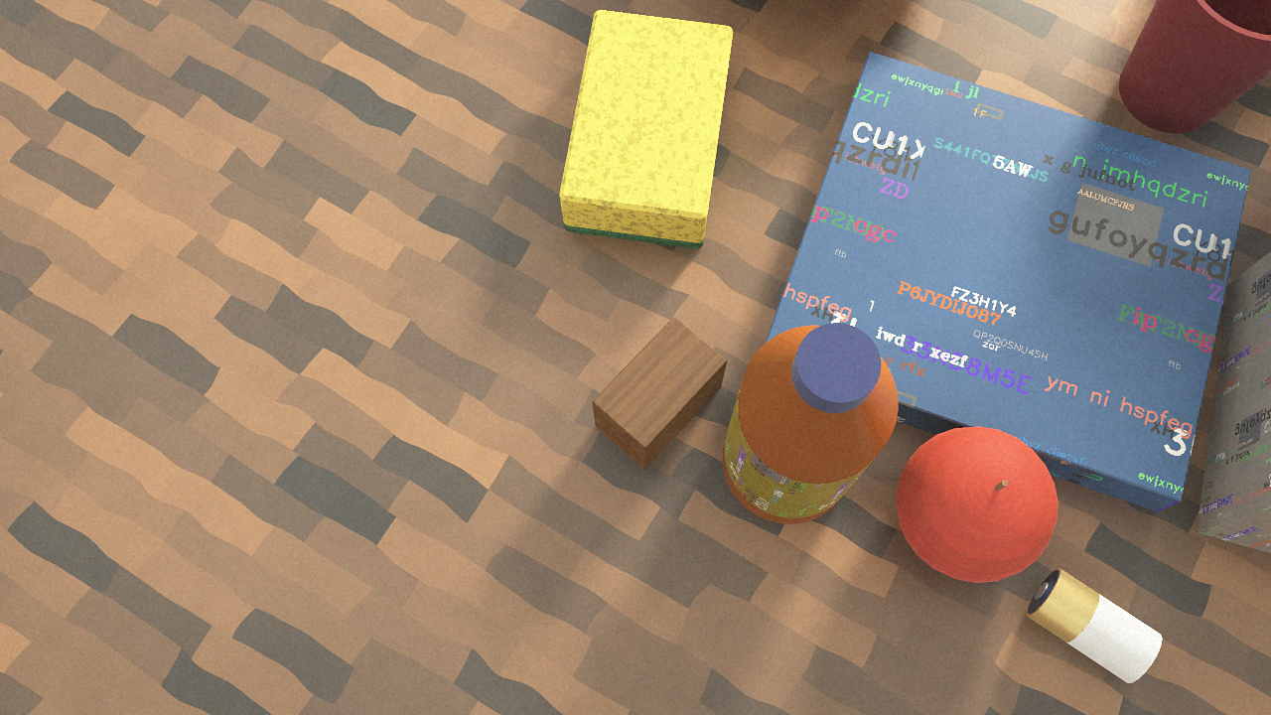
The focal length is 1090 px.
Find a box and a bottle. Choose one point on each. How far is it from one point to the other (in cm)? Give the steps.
Box: at (1025, 273), depth ~ 52.6 cm
Bottle: at (807, 421), depth ~ 40.3 cm
Offset in the image plane ~ 14.0 cm
Depth offset = 52.6 - 40.3 = 12.3 cm
Total distance = sqrt(offset in the image plane**2 + depth offset**2) = sqrt(14.0**2 + 12.3**2) = 18.6 cm
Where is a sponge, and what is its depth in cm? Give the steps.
Position in the image: (646, 129)
Edges: (628, 240), (660, 16)
Size in pixels = sqrt((660 - 628)**2 + (240 - 16)**2) = 226 px
Physical size ~ 11.7 cm
Depth = focal length * physical size / size in pixels = 1090 * 11.7 / 226 = 56.4 cm
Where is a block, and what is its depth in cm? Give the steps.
Position in the image: (658, 392)
Edges: (613, 441), (704, 343)
Size in pixels = sqrt((704 - 613)**2 + (441 - 343)**2) = 134 px
Physical size ~ 6.2 cm
Depth = focal length * physical size / size in pixels = 1090 * 6.2 / 134 = 50.4 cm
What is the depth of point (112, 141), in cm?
58.0
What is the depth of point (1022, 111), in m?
0.555
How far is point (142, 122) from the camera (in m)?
0.584
